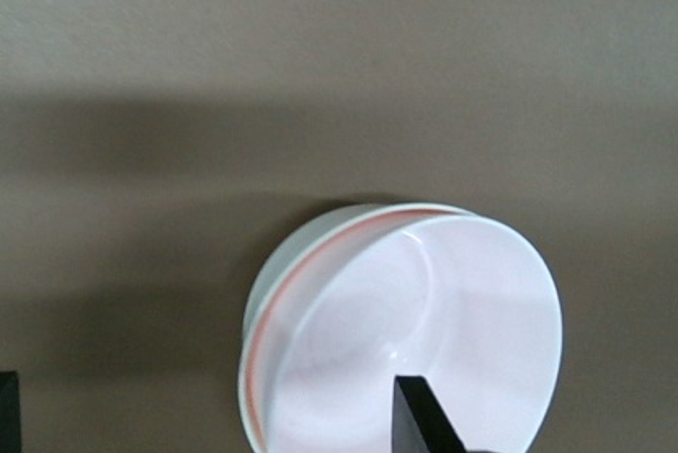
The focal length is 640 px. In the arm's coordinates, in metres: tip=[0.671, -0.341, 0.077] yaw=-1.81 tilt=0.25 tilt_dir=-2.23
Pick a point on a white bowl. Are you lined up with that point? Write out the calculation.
White bowl: pixel (376, 295)
Spot straight below the gripper: (173, 274)
Gap right in the picture: about 0.080 m
Gap up in the picture: about -0.015 m
Picture right, in the arm's axes = (cos(yaw), sin(yaw)) = (cos(-1.81), sin(-1.81)) = (-0.237, -0.972)
Picture up, in the arm's axes = (-sin(yaw), cos(yaw)) = (0.972, -0.237)
Move = gap right * picture right + gap up * picture up = 0.080 * (-0.237, -0.972) + (-0.015) * (0.972, -0.237) = (-0.034, -0.074) m
Goal = tip + move = (0.671, -0.341) + (-0.034, -0.074) = (0.637, -0.415) m
Length of the move = sqrt((-0.034)^2 + (-0.074)^2) = 0.081 m
Lined up (within 0.02 m)? 0.081 >= 0.02, so no
